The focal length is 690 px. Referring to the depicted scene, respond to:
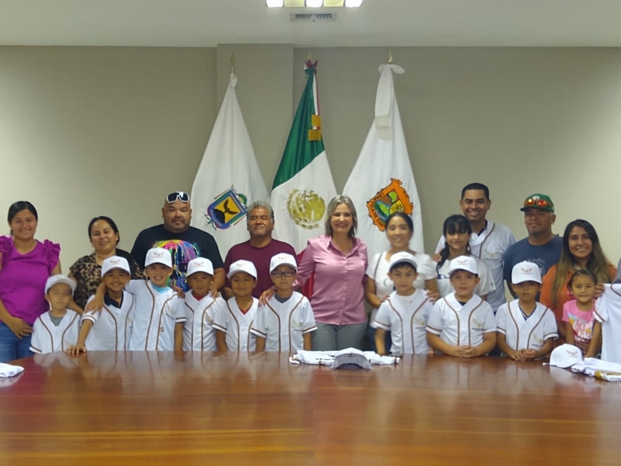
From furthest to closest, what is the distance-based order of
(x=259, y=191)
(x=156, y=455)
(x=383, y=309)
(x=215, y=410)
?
(x=259, y=191), (x=383, y=309), (x=215, y=410), (x=156, y=455)

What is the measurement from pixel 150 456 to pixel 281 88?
411 centimetres

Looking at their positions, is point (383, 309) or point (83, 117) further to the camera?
point (83, 117)

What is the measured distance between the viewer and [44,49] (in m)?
5.62

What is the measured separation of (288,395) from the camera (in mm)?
2572

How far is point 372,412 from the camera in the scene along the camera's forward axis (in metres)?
2.31

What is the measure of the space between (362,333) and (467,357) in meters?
0.89

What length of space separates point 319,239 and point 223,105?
152 cm

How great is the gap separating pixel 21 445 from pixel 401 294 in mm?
2689

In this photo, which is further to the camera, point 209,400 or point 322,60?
point 322,60

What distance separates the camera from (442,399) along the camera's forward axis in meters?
2.56

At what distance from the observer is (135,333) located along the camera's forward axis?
417cm

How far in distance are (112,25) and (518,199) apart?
3.42 m

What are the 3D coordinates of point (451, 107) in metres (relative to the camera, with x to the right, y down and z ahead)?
(1.15, -1.02, 5.62)

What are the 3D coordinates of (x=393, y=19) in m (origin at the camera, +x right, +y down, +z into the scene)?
(0.59, -1.52, 4.91)

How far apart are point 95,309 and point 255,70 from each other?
7.87 ft

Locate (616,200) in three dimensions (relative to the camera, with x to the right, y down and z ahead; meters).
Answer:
(2.48, -0.27, 5.59)

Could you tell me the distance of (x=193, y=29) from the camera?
513 centimetres

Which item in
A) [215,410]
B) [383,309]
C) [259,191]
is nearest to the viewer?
[215,410]

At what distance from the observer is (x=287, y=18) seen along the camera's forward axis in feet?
16.1

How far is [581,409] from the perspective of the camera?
2445mm

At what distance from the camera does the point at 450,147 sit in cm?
562

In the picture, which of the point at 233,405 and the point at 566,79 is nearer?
the point at 233,405
